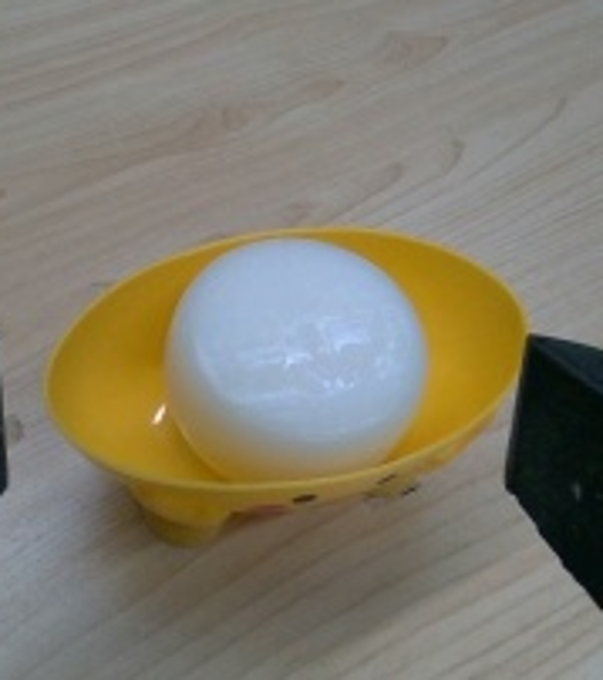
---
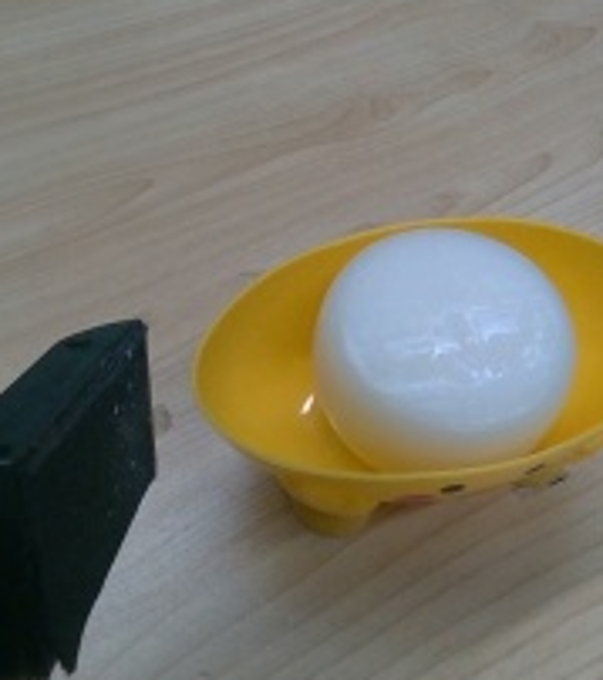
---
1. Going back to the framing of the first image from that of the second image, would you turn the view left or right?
right
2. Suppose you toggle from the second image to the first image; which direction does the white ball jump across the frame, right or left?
left
